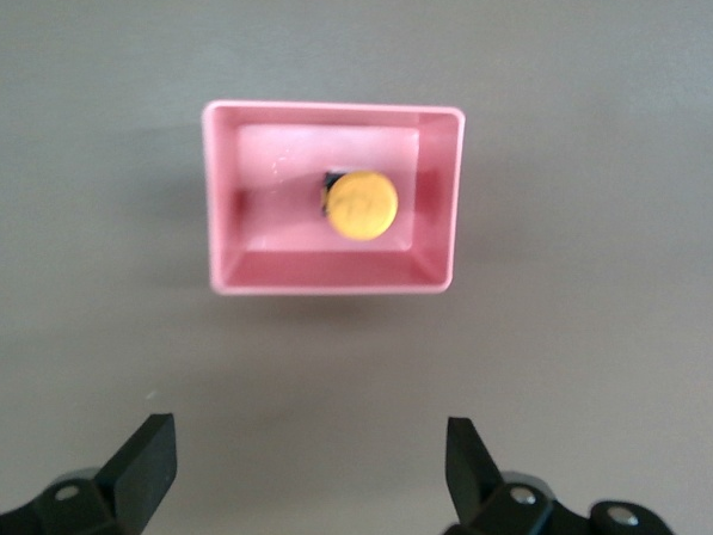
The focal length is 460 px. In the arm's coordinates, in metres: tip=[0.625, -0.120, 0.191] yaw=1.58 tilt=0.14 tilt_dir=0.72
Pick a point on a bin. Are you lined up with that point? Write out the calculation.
Bin: at (319, 274)
Spot straight below the gripper: (305, 283)
Gap right in the picture ≈ 0.009 m
Gap up in the picture ≈ 0.019 m
Picture right, in the arm's axes = (cos(yaw), sin(yaw)) = (cos(1.58), sin(1.58)) = (-0.009, 1.000)
Picture up, in the arm's axes = (-sin(yaw), cos(yaw)) = (-1.000, -0.009)
Move = gap right × picture right + gap up × picture up = 0.009 × (-0.009, 1.000) + 0.019 × (-1.000, -0.009) = (-0.019, 0.009) m
Goal = tip + move = (0.625, -0.120) + (-0.019, 0.009) = (0.606, -0.111) m
Distance to move = √((-0.019)² + 0.009²) = 0.021 m
Lined up (within 0.02 m)? 0.021 ≥ 0.02, so no
